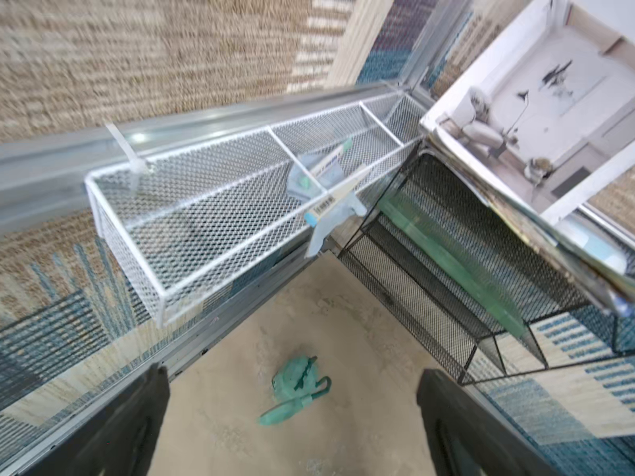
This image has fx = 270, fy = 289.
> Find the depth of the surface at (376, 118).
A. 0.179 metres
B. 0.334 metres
B
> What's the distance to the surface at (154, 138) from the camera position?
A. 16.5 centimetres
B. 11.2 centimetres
A
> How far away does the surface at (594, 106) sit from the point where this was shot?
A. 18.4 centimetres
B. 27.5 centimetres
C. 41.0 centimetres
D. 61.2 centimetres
B
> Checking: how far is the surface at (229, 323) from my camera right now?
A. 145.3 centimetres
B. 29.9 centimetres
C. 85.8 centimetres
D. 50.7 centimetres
D
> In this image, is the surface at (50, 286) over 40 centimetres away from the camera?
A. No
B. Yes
A
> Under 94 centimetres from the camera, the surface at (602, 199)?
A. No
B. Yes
B
